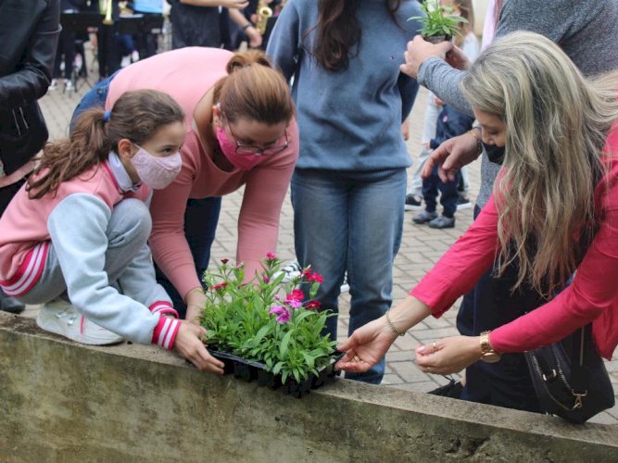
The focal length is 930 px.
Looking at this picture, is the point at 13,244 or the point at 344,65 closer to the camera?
the point at 13,244

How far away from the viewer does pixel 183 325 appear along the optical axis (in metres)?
2.86

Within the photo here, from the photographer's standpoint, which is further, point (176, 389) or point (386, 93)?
point (386, 93)

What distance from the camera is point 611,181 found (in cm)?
235

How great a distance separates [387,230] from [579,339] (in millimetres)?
1081

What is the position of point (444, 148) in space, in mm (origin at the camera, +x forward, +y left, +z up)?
(3386, -492, 301)

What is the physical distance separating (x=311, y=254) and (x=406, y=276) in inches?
86.3

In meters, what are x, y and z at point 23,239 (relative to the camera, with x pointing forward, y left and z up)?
(2.95, 0.90, -0.02)

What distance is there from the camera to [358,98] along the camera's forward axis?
3.56 meters

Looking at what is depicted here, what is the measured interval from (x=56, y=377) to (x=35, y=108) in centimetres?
130

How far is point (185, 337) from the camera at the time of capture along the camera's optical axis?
2826 mm

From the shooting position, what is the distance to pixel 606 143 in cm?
237

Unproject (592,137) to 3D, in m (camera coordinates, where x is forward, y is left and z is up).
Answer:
(2.38, -0.72, 0.24)

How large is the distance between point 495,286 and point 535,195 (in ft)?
2.60

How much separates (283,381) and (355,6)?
1549 mm

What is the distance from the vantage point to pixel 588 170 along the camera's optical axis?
2.37 meters

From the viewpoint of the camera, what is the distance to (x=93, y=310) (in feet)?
9.09

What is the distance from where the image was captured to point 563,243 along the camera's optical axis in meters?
2.47

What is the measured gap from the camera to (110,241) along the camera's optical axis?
9.56 feet

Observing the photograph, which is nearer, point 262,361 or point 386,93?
point 262,361

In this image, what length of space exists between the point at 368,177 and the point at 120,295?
119 centimetres
